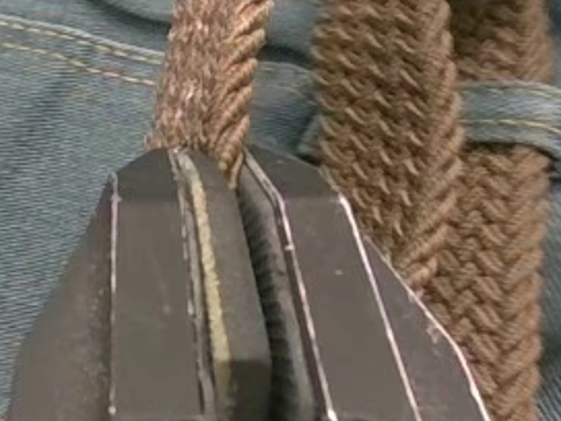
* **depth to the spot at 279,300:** 68 mm
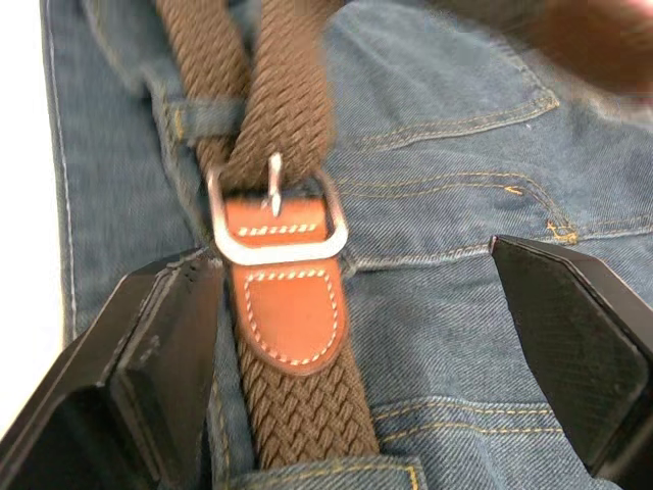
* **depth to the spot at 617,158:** 229 mm
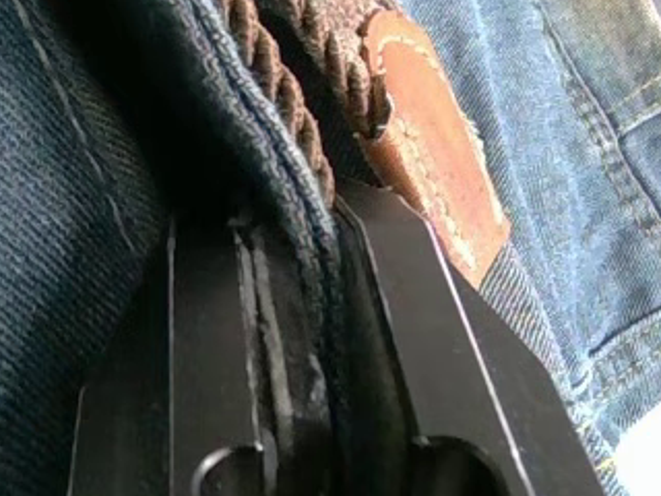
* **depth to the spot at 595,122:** 294 mm
